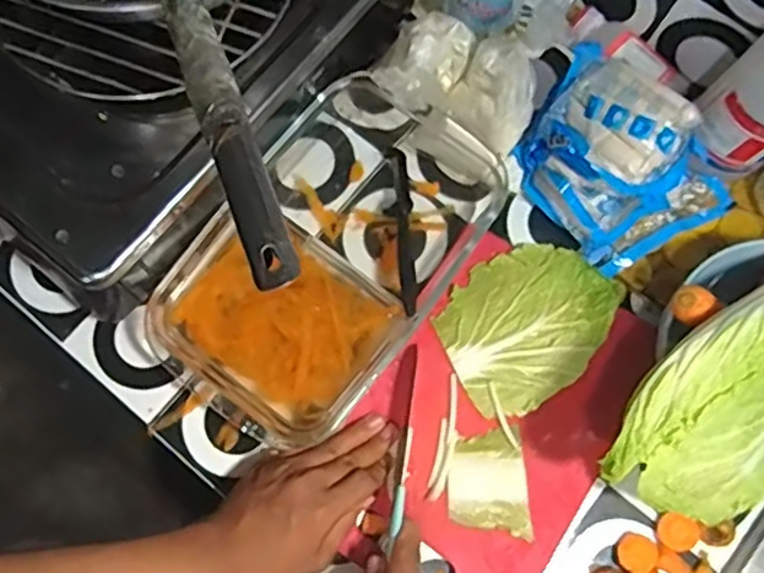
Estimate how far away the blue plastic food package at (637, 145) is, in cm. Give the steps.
Opposite edges: (573, 50), (728, 209)
True size ≈ 17.2 cm
Apparent size = √((728 - 573)² + (209 - 50)²) = 222 px
Focal length ≈ 720 px
Depth = focal length · true size / apparent size = 720 · 17.2 / 222 = 55.8 cm
